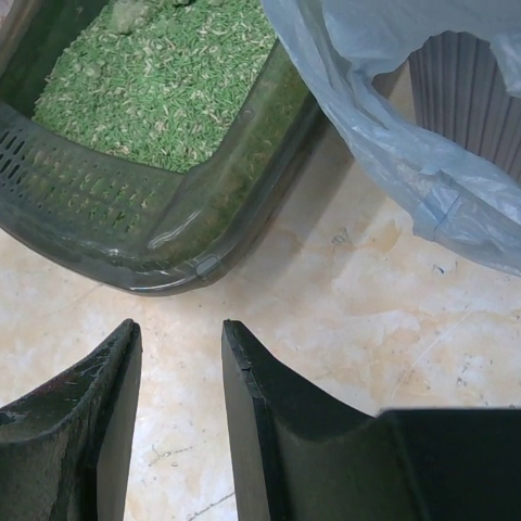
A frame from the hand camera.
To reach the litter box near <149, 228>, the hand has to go left.
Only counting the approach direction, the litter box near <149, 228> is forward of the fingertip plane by 9.7 centimetres.
